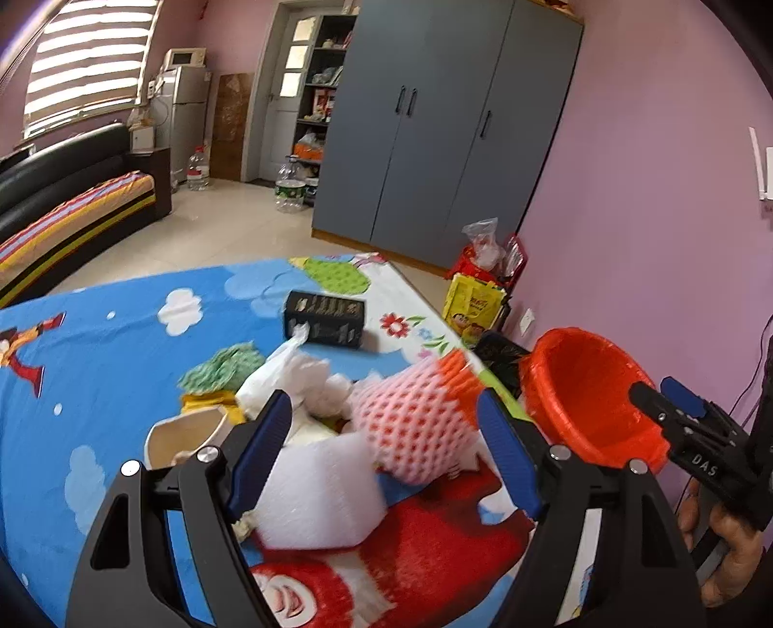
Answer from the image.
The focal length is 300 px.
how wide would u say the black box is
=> 5.4 centimetres
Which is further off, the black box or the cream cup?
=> The black box is farther.
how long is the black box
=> I'd say 8.4 centimetres.
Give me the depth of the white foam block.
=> The depth is 12.2 centimetres.
